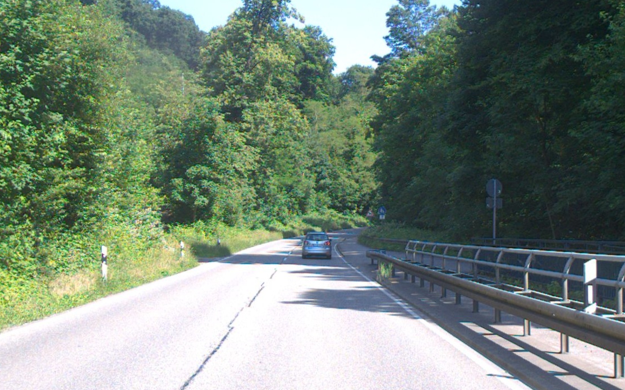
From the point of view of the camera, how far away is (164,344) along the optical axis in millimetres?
12731

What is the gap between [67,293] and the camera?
2059 centimetres

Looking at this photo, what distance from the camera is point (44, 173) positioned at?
21.8m

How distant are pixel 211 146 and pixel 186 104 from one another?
10388mm

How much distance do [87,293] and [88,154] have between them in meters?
6.24

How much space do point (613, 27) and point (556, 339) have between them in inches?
500

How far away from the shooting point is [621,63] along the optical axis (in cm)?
2418

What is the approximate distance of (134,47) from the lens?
23.6m

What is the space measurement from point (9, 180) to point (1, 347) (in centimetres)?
932

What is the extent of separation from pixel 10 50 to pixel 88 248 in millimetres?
9317

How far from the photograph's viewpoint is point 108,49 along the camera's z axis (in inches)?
907

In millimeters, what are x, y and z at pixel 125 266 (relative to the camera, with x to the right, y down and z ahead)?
(-5943, 2179, 28805)

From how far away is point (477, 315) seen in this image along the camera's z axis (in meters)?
16.4

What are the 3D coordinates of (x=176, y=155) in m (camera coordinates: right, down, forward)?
(-9.38, -2.60, 62.84)

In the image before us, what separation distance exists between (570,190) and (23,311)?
23.5 metres

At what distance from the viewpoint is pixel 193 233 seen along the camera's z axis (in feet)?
200

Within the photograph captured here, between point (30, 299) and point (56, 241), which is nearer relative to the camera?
point (30, 299)

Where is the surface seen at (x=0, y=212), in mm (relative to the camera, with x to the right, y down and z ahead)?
(-6548, 361, 19054)

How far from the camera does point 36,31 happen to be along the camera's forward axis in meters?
19.7

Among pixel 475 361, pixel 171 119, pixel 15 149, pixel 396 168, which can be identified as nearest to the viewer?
pixel 475 361

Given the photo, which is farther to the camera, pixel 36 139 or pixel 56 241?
pixel 56 241

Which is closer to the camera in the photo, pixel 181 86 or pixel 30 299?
pixel 30 299

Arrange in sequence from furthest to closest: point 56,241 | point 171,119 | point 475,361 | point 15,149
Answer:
point 171,119 > point 56,241 > point 15,149 > point 475,361
